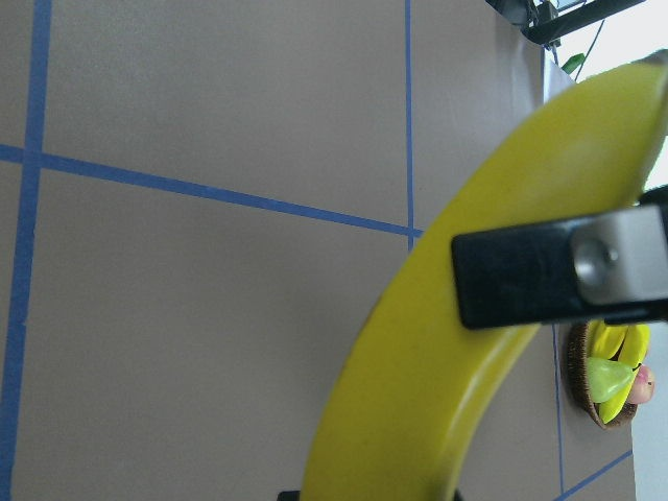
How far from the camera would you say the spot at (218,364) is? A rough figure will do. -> 39 cm
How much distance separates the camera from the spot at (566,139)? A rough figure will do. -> 11 cm
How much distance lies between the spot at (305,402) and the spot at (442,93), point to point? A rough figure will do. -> 45 cm
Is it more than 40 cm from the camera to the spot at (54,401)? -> no
